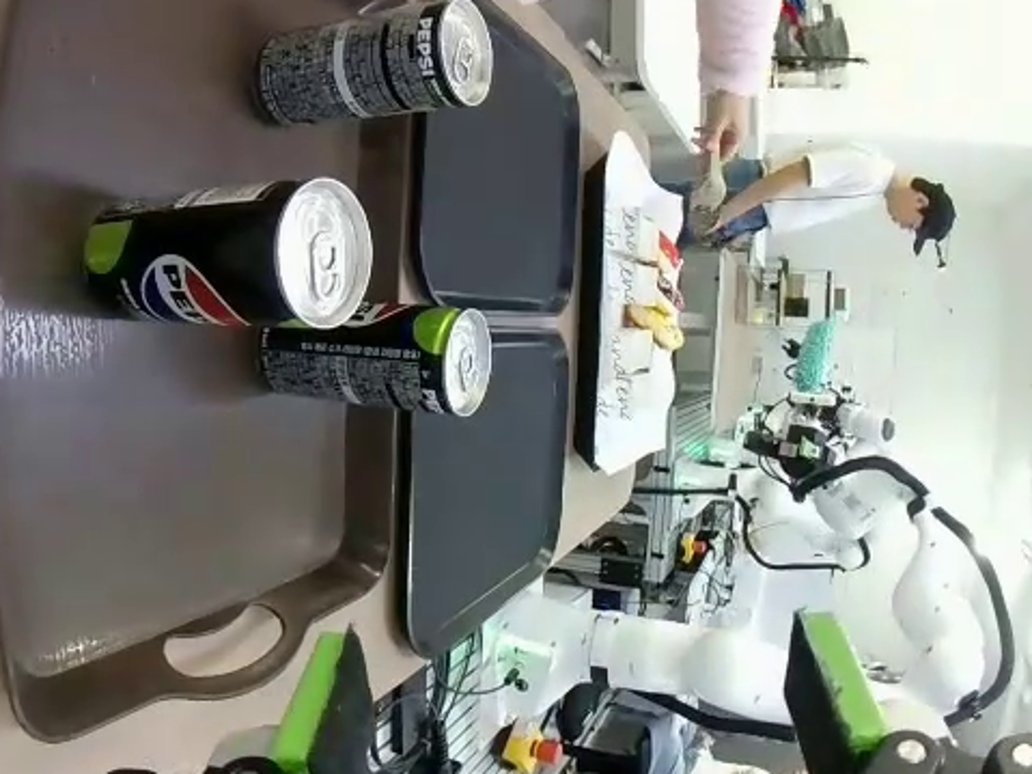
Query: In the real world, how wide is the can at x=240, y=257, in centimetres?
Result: 5.1 centimetres.
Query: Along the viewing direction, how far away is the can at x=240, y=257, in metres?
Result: 0.269 metres.
